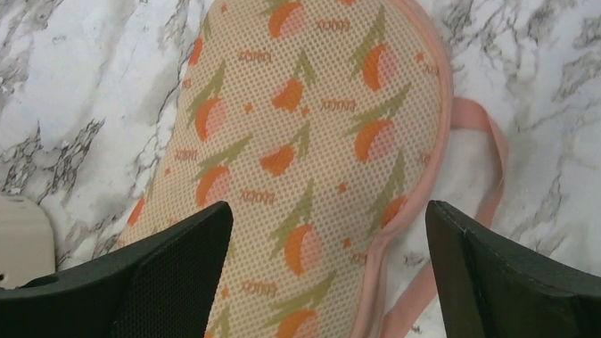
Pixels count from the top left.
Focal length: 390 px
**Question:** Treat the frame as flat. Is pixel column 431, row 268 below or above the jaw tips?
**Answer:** below

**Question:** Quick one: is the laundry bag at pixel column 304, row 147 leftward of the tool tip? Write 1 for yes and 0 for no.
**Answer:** 1

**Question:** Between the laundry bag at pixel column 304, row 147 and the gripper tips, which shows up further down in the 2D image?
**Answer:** the gripper tips

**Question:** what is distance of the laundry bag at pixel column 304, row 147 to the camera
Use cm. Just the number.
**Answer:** 23.7

